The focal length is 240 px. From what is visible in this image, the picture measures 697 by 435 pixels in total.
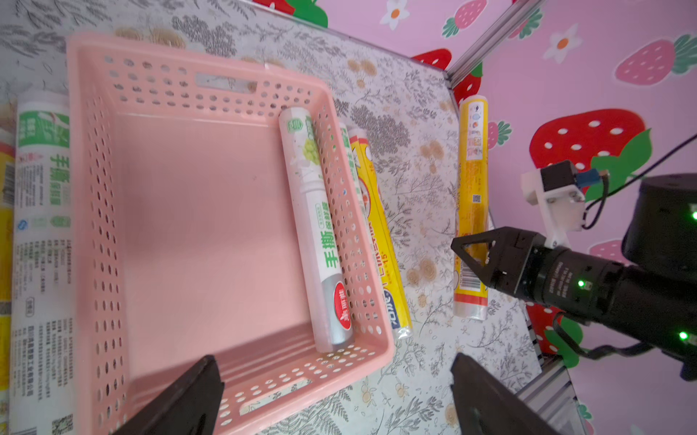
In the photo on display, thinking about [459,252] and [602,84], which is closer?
[459,252]

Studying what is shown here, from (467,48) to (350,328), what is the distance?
2.337 feet

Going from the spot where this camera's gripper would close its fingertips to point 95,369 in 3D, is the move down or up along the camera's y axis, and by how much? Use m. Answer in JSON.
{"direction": "down", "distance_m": 0.047}

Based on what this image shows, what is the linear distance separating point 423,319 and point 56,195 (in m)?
0.44

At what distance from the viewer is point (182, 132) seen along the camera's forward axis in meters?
0.30

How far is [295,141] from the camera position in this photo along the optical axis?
1.066 feet

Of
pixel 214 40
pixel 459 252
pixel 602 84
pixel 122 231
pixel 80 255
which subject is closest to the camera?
pixel 80 255

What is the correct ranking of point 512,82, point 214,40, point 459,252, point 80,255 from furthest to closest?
point 512,82, point 214,40, point 459,252, point 80,255

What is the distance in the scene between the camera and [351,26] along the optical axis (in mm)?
508

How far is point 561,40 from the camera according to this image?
50.3cm

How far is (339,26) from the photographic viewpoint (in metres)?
0.50

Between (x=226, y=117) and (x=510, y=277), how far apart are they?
38.7 centimetres

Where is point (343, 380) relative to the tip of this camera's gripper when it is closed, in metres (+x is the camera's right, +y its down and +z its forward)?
(0.003, 0.088, 0.134)

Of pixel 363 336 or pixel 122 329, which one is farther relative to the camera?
pixel 363 336

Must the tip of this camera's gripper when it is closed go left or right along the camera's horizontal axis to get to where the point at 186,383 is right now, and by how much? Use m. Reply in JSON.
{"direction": "left", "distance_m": 0.044}

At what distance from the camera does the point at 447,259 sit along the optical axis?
44.6 centimetres

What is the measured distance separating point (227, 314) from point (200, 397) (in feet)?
0.72

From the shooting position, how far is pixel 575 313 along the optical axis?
230 mm

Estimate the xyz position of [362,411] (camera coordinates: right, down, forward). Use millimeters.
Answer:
(28, 225, 310)

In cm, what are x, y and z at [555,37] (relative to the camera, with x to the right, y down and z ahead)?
(45.1, -36.9, 51.2)

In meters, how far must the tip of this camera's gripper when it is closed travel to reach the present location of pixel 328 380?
0.15

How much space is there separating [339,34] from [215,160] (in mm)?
366

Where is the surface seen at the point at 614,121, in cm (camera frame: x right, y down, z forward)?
(49.6, -17.4, 44.1)

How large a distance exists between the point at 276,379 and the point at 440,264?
31.6cm

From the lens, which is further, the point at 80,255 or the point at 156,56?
the point at 156,56

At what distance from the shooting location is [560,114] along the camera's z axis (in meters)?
0.51

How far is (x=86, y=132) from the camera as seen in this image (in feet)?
0.66
